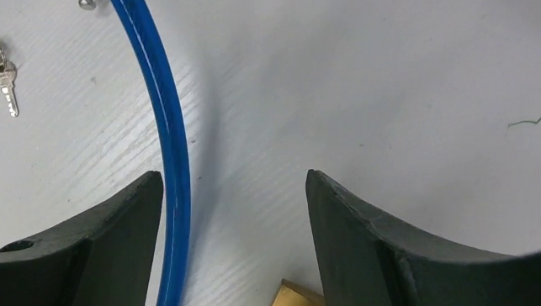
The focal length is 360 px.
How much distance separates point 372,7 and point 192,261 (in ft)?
0.553

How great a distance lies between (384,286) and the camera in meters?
0.076

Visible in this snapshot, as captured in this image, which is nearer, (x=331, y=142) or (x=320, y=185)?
(x=320, y=185)

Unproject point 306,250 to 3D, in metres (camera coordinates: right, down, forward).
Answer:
(0.018, 0.051, 0.196)

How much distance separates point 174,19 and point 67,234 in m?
0.154

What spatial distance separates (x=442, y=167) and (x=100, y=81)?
0.193 meters

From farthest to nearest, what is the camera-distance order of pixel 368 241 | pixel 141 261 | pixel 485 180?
pixel 485 180 > pixel 141 261 > pixel 368 241

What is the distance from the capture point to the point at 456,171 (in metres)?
0.195

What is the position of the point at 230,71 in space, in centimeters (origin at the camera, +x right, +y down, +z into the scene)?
(-2.3, -4.6, 19.9)

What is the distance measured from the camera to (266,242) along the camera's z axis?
0.197m

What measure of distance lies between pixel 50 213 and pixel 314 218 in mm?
157

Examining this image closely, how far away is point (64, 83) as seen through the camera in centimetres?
20.2

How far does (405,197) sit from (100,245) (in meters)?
0.158

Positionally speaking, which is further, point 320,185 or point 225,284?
point 225,284

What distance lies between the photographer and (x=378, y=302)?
80mm

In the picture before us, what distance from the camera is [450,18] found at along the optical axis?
197 mm

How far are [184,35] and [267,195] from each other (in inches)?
3.98

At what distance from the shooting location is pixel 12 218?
201mm

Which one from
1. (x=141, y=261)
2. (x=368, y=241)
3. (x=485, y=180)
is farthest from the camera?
(x=485, y=180)

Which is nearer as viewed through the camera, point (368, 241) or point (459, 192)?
point (368, 241)

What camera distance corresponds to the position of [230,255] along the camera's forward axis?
0.197 m

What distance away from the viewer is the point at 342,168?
19.7 cm

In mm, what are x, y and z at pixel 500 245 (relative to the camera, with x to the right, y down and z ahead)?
(114, 46, 194)
